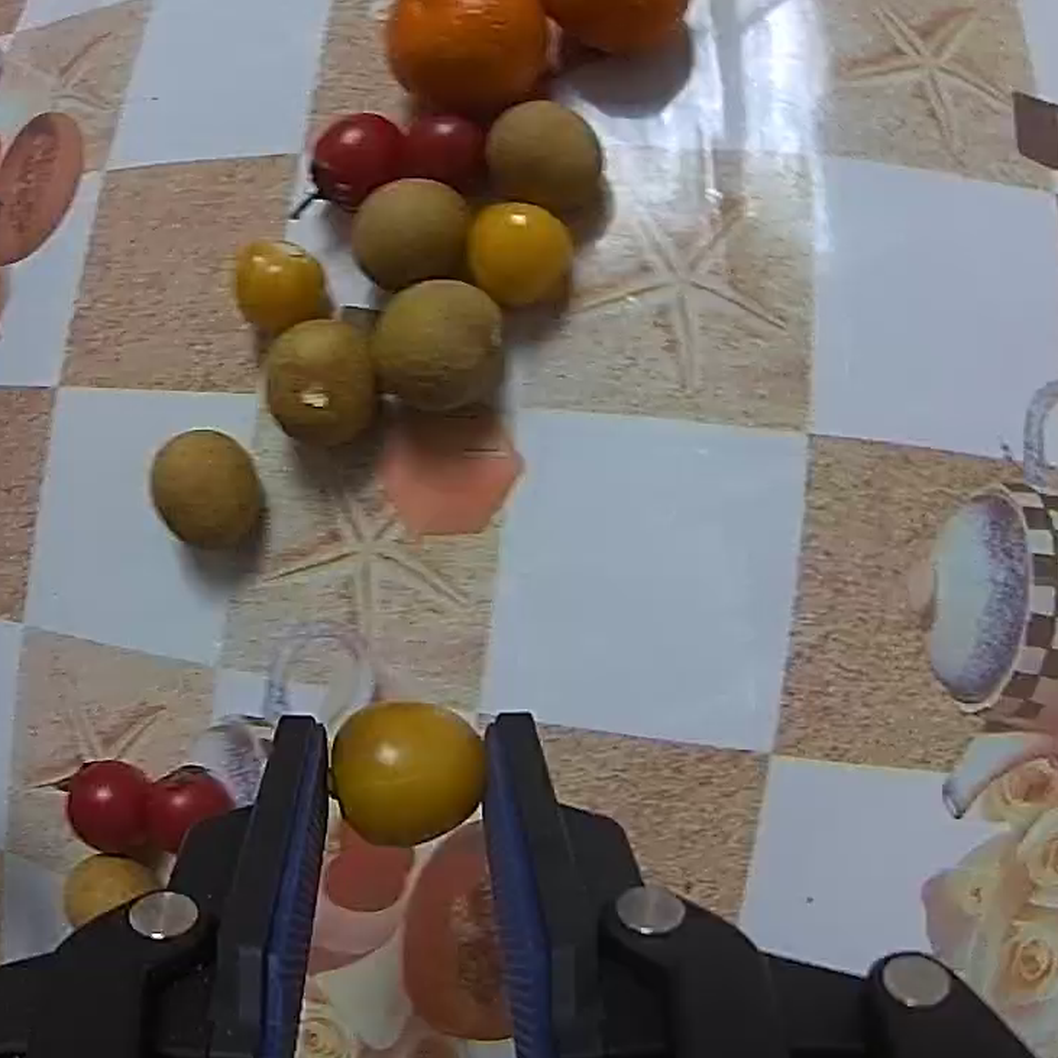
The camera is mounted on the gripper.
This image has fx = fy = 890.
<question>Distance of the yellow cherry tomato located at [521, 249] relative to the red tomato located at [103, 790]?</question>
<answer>about 0.153 m</answer>
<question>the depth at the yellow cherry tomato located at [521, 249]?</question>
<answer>about 0.177 m</answer>
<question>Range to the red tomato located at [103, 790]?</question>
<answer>about 0.195 m</answer>
